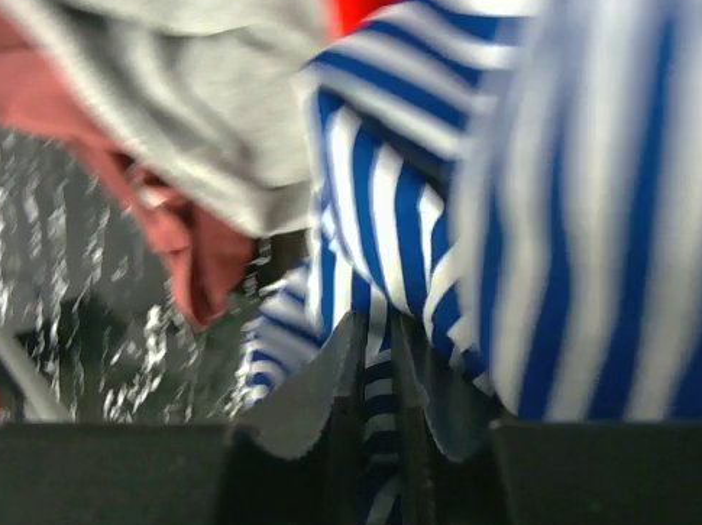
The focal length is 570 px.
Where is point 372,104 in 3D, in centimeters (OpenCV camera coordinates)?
(0.5, -3.6, 12.9)

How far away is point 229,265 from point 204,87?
0.097 meters

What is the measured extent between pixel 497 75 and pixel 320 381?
2.81 inches

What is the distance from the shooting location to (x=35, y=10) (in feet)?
0.900

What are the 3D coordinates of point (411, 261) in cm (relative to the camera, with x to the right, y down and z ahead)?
(1.3, 0.0, 12.2)

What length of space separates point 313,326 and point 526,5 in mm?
90

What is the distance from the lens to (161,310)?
0.411 metres

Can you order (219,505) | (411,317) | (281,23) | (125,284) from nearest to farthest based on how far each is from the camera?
(219,505) → (411,317) → (281,23) → (125,284)

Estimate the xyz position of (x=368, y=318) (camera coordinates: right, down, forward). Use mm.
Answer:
(4, 13, 133)

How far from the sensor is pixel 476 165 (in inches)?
4.52

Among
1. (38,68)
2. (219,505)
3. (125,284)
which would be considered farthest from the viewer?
(125,284)

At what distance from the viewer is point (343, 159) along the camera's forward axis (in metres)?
0.128

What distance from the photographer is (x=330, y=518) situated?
2.81 inches

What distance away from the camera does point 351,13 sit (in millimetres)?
152

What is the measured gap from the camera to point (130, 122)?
0.276m

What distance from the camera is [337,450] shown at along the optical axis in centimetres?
8.1

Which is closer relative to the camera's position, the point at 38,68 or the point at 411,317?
the point at 411,317

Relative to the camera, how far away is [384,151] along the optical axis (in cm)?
12.3

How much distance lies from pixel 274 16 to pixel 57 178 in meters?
0.340

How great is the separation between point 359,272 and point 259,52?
0.487ft

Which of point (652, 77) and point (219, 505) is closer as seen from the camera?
point (219, 505)

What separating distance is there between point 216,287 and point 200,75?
11.2 cm

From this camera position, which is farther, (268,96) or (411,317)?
(268,96)
